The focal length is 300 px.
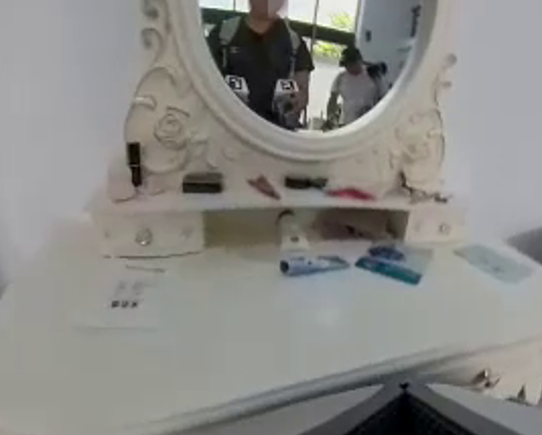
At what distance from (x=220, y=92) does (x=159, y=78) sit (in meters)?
0.106

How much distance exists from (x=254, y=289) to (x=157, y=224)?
0.187 metres

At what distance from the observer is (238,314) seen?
0.392 metres

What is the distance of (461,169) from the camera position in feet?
2.286

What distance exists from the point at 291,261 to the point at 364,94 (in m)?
0.383

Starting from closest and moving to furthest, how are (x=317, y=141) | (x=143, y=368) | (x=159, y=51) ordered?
1. (x=143, y=368)
2. (x=159, y=51)
3. (x=317, y=141)

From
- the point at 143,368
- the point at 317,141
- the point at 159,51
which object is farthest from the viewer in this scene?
the point at 317,141

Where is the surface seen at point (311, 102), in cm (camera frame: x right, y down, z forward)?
(7.0, -22.8, 60.1)

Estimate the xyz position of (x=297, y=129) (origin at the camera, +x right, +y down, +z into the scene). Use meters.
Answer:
(0.046, -0.174, 0.613)

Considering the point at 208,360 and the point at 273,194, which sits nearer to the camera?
the point at 208,360

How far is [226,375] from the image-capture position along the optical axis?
0.993ft

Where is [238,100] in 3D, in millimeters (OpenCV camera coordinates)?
(-66, -208, 570)

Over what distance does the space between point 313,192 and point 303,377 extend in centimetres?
35.7

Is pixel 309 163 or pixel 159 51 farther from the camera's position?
pixel 309 163

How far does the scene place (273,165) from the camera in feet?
2.001

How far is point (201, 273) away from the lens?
477mm

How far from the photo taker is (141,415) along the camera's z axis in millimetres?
262

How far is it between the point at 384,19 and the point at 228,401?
0.697 metres

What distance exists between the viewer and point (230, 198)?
0.538 metres

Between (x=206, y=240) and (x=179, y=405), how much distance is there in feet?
1.007

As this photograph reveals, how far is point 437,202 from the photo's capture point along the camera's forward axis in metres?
0.567

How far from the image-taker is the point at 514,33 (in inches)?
22.56

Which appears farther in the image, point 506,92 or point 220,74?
point 506,92
